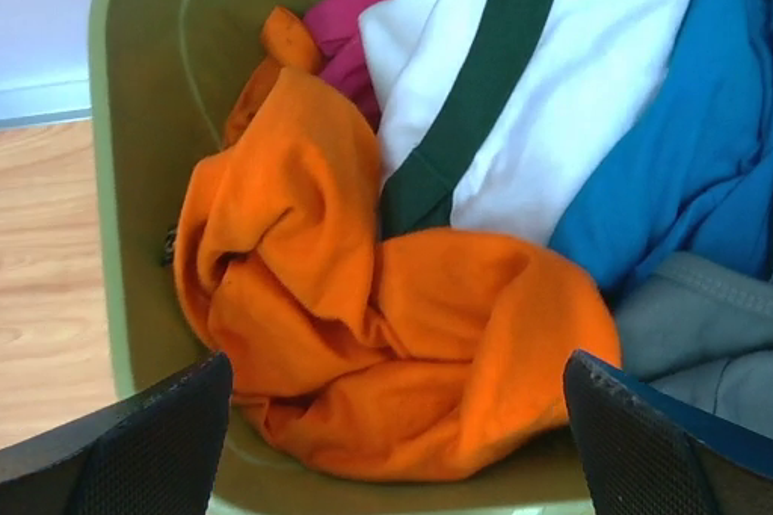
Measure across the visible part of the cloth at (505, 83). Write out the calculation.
Real span ≈ 13.1 cm
Edges: (373, 83), (659, 83)
Span in the image = 659 - 373 = 286 px
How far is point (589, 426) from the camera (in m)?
0.127
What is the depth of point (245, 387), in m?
0.265
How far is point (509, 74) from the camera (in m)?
0.233
